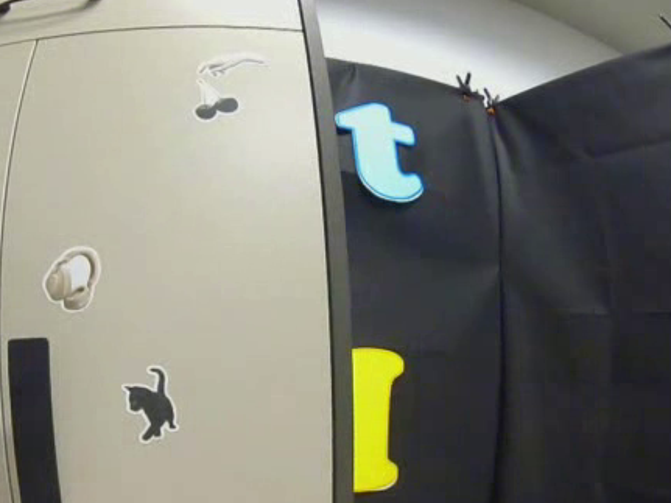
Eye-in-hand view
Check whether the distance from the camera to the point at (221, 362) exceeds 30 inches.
no
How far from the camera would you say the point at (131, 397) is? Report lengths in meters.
0.322 meters
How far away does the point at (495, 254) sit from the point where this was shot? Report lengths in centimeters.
109.3 centimeters
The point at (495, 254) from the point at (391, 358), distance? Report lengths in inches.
14.6 inches
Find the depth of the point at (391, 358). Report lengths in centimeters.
95.8 centimeters
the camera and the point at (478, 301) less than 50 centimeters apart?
no
